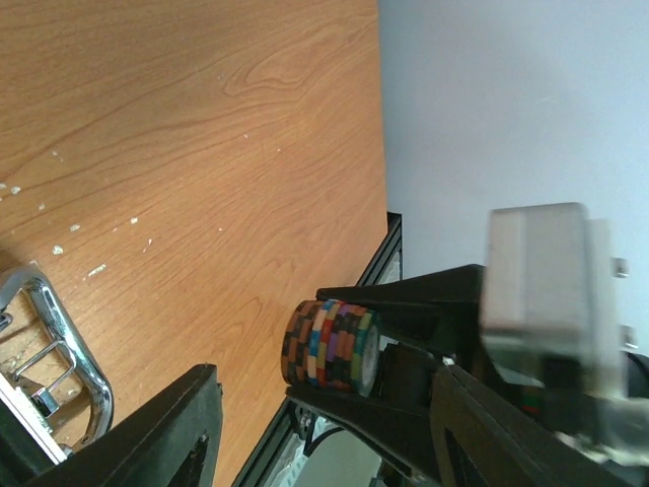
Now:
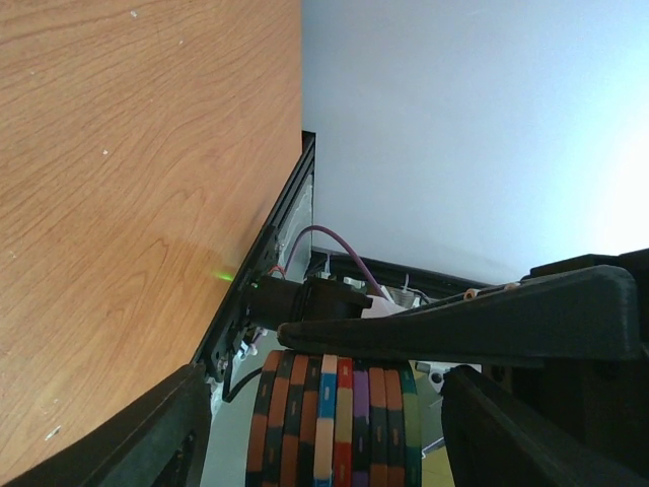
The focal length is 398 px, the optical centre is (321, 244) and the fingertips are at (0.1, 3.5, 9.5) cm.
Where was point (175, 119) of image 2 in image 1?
[272, 205]
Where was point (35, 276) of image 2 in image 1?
[168, 314]
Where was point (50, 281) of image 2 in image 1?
[176, 319]
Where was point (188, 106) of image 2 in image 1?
[282, 195]
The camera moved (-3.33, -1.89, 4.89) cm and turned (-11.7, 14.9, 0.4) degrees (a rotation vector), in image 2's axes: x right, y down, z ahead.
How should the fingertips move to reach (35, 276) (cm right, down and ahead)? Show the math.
Same point in image 1: (168, 314)
Lens distortion: small
Without the rotation = (168, 314) rotated by (11.7, -14.9, -0.4) degrees = (37, 237)
Shift in y = 237 - 276 = -39 px
Pixels from centre = 237 - 244 = -7 px
Depth = (focal length · move down - pixels from centre · move ahead) / shift = (398 · (-1.89) - (-7) · 4.89) / (-39) = (-752.22 - (-34.23)) / (-39) = -717.99 / (-39) = 18.4 cm
Right of the camera ≈ -13.4 cm
Down from the camera ≈ 1.5 cm
Offset = (right, down, depth) - fingertips = (-13.4, 1.5, 18.4) - (0.1, 3.5, 9.5) = (-13.5, -2.0, 8.9) cm
Is that point where the fingertips would close? no
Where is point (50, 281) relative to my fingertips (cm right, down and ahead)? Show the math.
Same point in image 1: (176, 319)
Lens distortion: small
Without the rotation = (176, 319) rotated by (11.7, -14.9, -0.4) degrees = (48, 243)
Shift in y = 243 - 281 = -38 px
Pixels from centre = 243 - 244 = -1 px
Depth = (focal length · move down - pixels from centre · move ahead) / shift = (398 · (-1.89) - (-1) · 4.89) / (-38) = (-752.22 - (-4.89)) / (-38) = -747.33 / (-38) = 19.7 cm
Right of the camera ≈ -13.6 cm
Down from the camera ≈ 1.8 cm
Offset = (right, down, depth) - fingertips = (-13.6, 1.8, 19.7) - (0.1, 3.5, 9.5) = (-13.7, -1.7, 10.2) cm
Is that point where the fingertips would close? no
